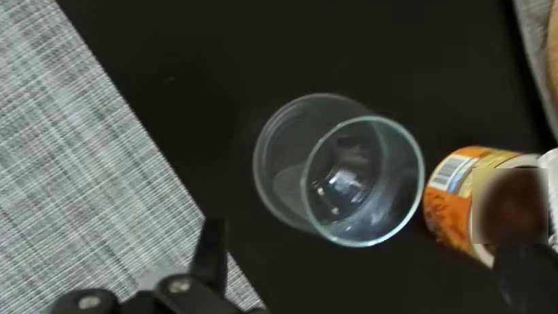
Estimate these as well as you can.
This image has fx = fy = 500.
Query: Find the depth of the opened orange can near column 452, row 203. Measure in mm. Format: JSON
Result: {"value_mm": 366}
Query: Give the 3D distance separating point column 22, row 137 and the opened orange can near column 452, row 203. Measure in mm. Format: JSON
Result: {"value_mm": 297}
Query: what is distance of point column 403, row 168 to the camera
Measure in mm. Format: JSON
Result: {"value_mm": 306}
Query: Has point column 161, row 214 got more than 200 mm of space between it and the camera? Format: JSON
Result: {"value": true}
